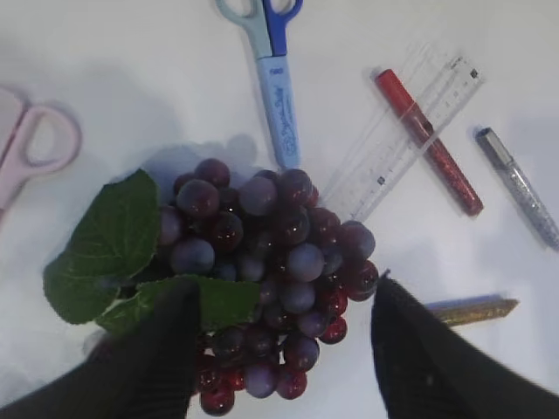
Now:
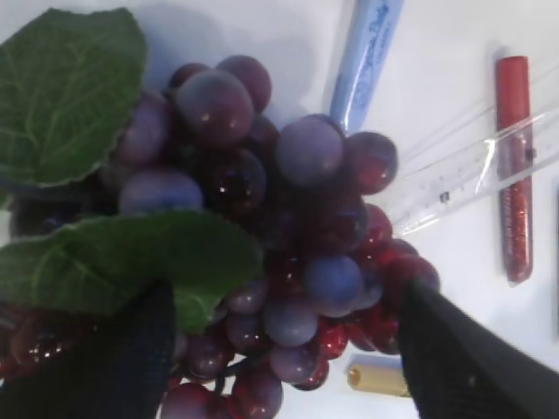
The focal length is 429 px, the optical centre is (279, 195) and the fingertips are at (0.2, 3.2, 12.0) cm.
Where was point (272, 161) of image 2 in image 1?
[241, 209]
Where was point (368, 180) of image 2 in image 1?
[295, 196]
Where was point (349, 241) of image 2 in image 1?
[300, 234]
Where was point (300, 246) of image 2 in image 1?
[280, 248]
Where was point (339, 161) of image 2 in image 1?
[275, 194]
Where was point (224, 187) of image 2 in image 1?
[220, 235]
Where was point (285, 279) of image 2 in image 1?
[281, 272]
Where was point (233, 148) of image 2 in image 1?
[217, 212]
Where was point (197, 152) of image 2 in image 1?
[200, 222]
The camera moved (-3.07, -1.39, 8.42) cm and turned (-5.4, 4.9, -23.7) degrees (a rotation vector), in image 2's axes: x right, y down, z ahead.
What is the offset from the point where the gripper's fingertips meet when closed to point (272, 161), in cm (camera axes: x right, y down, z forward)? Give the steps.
In image 1: (241, 209)
Lens distortion: small
Without the rotation = (241, 209) rotated by (5.4, -4.9, 23.7) degrees = (210, 145)
Shift in x = 210 - 272 = -62 px
Pixels from centre = 210 - 279 = -69 px
Depth = (focal length * move right - pixels from centre * move ahead) / shift = (429 * (-3.07) - (-69) * 8.42) / (-62) = (-1317.03 - (-580.98)) / (-62) = -736.05 / (-62) = 11.9 cm
Right of the camera = (x - centre x) * depth / focal length = (272 - 279) * 11.9 / 429 = -0.2 cm
Down from the camera = (y - centre y) * depth / focal length = (161 - 195) * 11.9 / 429 = -0.9 cm
Offset = (right, down, depth) - fingertips = (-0.2, -0.9, 11.9) - (0.2, 3.2, 12.0) = (-0.4, -4.1, -0.1) cm
Is that point where the fingertips would close? no
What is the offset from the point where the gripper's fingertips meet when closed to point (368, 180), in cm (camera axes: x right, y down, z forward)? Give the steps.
In image 1: (295, 196)
Lens distortion: small
Without the rotation = (295, 196) rotated by (5.4, -4.9, 23.7) degrees = (266, 155)
Shift in x = 266 - 368 = -102 px
Pixels from centre = 266 - 279 = -13 px
Depth = (focal length * move right - pixels from centre * move ahead) / shift = (429 * (-3.07) - (-13) * 8.42) / (-102) = (-1317.03 - (-109.46)) / (-102) = -1207.57 / (-102) = 11.8 cm
Right of the camera = (x - centre x) * depth / focal length = (368 - 279) * 11.8 / 429 = 2.4 cm
Down from the camera = (y - centre y) * depth / focal length = (180 - 195) * 11.8 / 429 = -0.4 cm
Offset = (right, down, depth) - fingertips = (2.4, -0.4, 11.8) - (0.2, 3.2, 12.0) = (2.2, -3.6, -0.2) cm
Is that point where the fingertips would close? no
